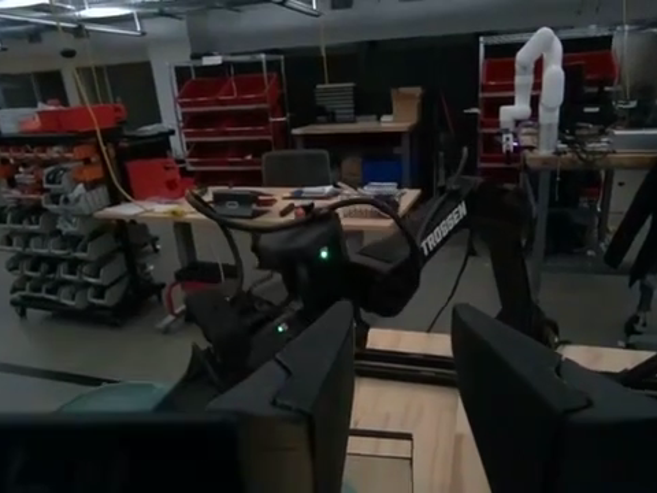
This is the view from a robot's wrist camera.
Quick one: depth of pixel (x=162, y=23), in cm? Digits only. 515.2
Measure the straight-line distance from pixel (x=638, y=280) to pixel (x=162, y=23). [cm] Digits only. 532.2
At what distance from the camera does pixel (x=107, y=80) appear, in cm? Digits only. 517.1
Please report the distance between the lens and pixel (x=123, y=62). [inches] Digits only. 206.0
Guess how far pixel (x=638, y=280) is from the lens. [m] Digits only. 2.115
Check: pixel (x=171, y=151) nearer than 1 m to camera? No.
